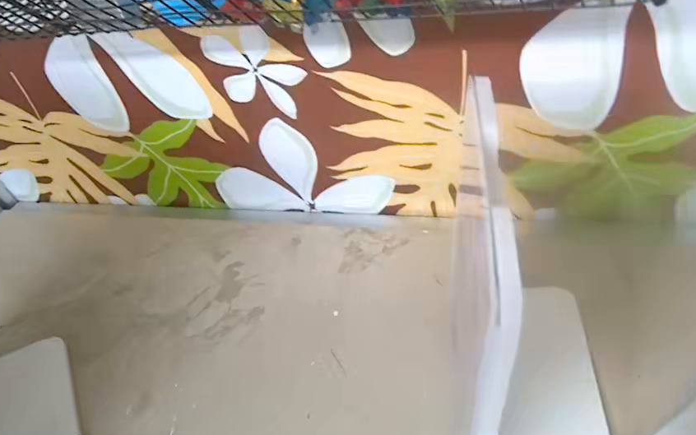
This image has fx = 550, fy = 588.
Q: Judging from the image, how far is point 108,195 from point 67,258? [inches]
A: 4.0in
Q: Can you tell how far point 394,277 is from the camera? [inches]
A: 20.6in
Q: Please tell me the depth of point 186,178 as seen from the camera. [inches]
A: 27.7in
Q: What is the distance between the camera and point 327,344? [inches]
A: 19.8in
Q: Does the camera see point 431,408 at a greater distance than point 67,258? (Y/N)
A: N
Q: Measure how far point 327,344 and point 106,235 are from each other. [inches]
A: 13.7in
Q: I want to know how far point 108,195 is from the camera. [inches]
A: 31.2in
Q: So how far away from us is point 106,235 in this picture? [inches]
A: 28.5in
